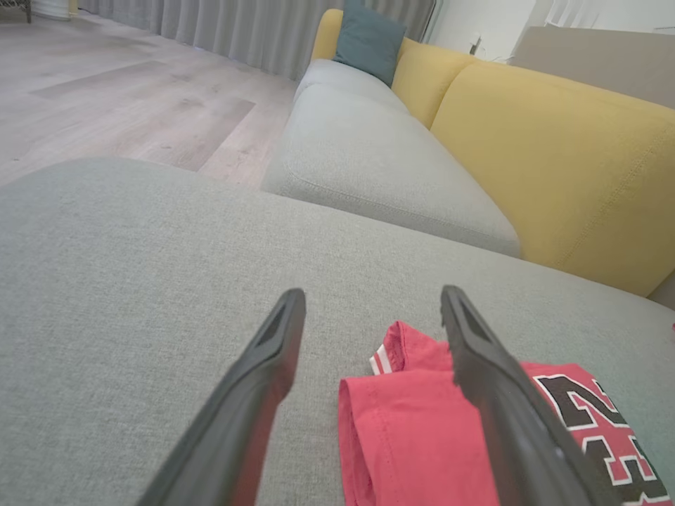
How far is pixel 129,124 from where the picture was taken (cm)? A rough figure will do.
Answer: 145
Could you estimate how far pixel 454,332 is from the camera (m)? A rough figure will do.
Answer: 0.09
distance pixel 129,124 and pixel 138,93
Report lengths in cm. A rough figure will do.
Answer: 46
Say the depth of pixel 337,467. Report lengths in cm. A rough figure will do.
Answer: 19
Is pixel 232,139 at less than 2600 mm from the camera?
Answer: Yes.
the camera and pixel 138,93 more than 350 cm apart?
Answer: No.
